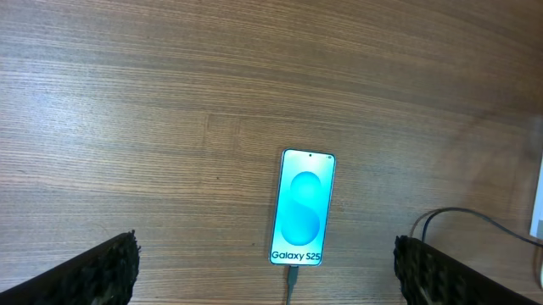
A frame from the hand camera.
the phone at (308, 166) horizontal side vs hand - Right.
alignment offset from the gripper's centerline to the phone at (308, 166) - 4.5 centimeters to the right, 9.4 centimeters down.
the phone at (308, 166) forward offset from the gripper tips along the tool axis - 23.1 centimeters.
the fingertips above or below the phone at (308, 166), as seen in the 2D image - Below.
